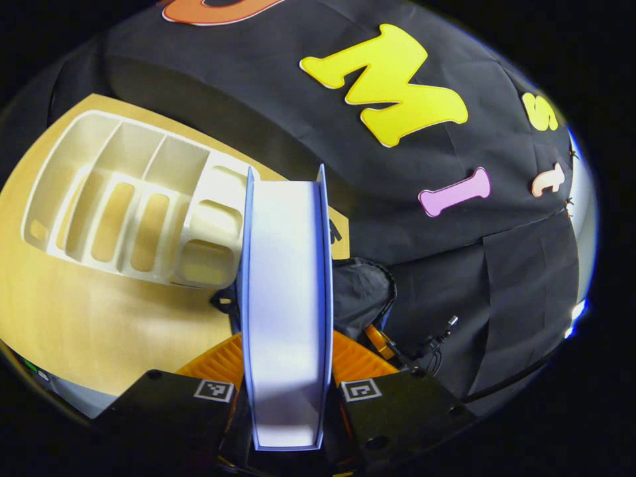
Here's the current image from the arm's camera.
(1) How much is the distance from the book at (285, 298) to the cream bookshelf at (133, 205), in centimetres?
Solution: around 41.4cm
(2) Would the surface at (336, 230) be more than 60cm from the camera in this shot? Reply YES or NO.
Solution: YES
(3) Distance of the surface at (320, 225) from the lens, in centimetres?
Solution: around 10.5cm
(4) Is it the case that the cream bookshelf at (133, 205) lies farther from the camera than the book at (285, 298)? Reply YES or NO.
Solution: YES
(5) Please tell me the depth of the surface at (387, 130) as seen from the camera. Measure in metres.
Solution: around 0.444m
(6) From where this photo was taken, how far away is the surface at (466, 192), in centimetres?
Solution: around 56.5cm
